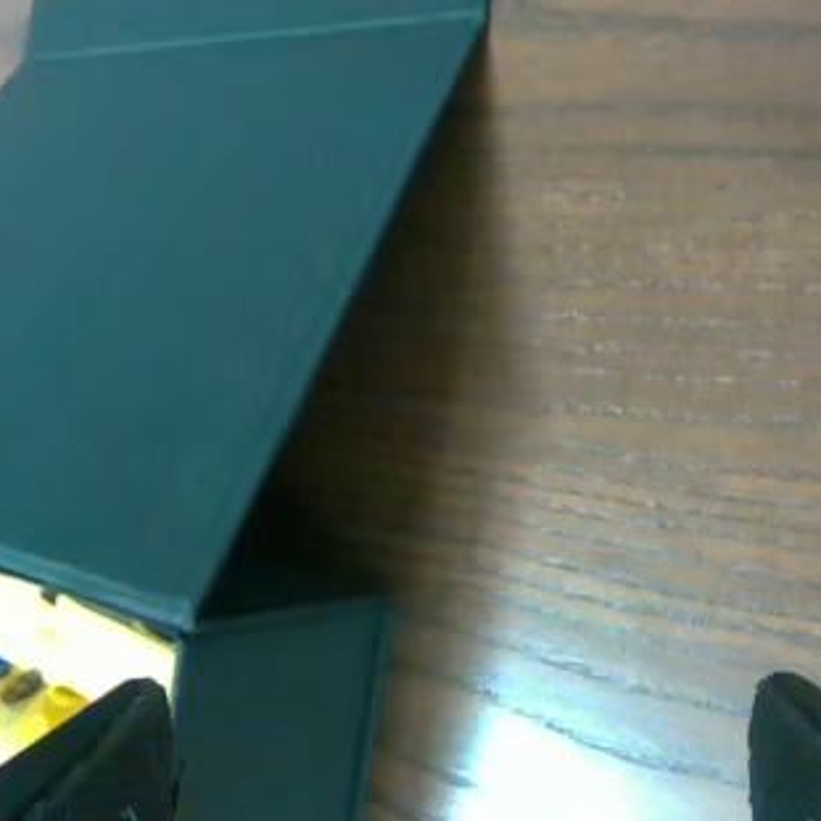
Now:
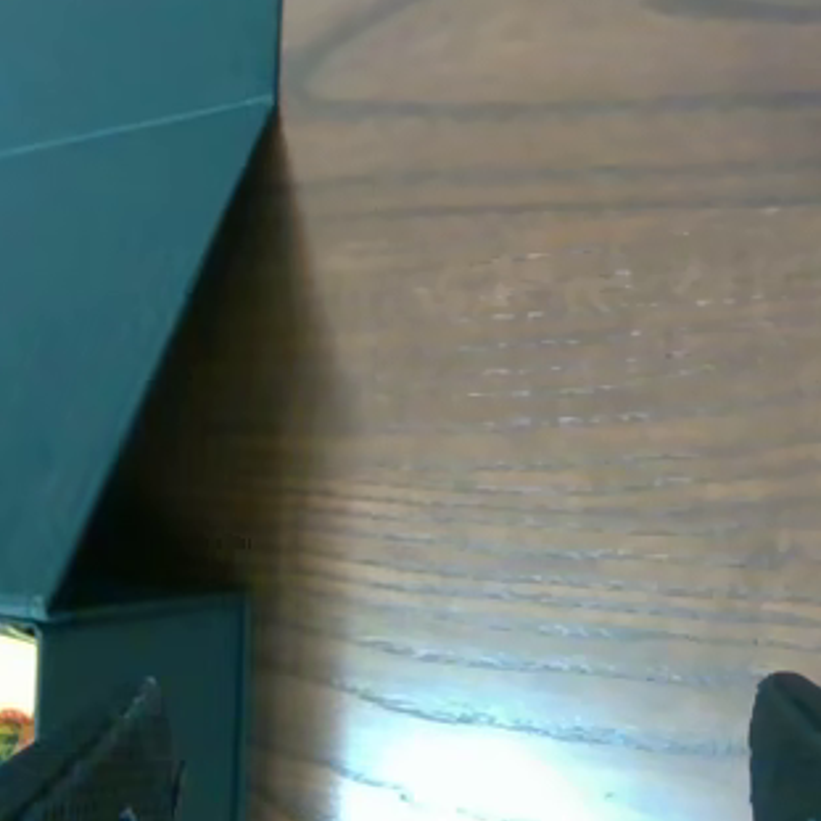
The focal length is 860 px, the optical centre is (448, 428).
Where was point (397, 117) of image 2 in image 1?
[644, 32]
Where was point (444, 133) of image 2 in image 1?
[707, 55]
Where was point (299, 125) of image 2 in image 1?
[512, 35]
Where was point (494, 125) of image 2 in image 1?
[777, 48]
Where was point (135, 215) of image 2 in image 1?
[311, 129]
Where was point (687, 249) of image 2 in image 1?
out of view
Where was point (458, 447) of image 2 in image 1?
[696, 441]
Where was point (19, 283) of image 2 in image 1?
[167, 201]
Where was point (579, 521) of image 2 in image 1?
out of view
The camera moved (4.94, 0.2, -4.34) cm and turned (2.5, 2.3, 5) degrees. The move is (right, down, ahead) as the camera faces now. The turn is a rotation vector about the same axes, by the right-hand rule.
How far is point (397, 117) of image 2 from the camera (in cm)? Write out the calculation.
Match in image 1: (644, 32)
Lens distortion: small
With the camera's turn undone = (644, 32) rotated by (-2.5, -2.3, -5) degrees = (572, 66)
Shift in x = 572 - 397 = 175 px
Pixels from centre = 572 - 448 = 124 px
Depth = (focal length * move right - pixels from centre * move ahead) / shift = (860 * 4.94 - 124 * (-4.34)) / 175 = (4248.4 - (-538.16)) / 175 = 4786.56 / 175 = 27.4 cm
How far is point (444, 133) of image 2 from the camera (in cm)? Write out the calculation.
Match in image 1: (707, 55)
Lens distortion: small
With the camera's turn undone = (707, 55) rotated by (-2.5, -2.3, -5) degrees = (635, 83)
Shift in x = 635 - 444 = 191 px
Pixels from centre = 635 - 448 = 187 px
Depth = (focal length * move right - pixels from centre * move ahead) / shift = (860 * 4.94 - 187 * (-4.34)) / 191 = (4248.4 - (-811.58)) / 191 = 5059.98 / 191 = 26.5 cm
